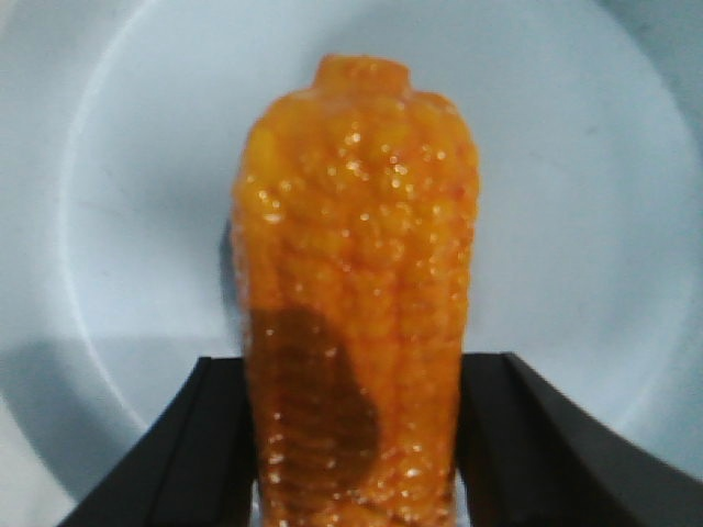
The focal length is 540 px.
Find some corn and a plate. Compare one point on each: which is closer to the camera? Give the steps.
Corn: pixel (355, 192), depth ≈ 8.1 cm
Plate: pixel (133, 99), depth ≈ 12.9 cm
Comparison: 8.1 < 12.9
Closer to the camera: corn
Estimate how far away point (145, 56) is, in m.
0.126
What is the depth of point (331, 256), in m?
0.082
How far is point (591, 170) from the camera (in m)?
0.127
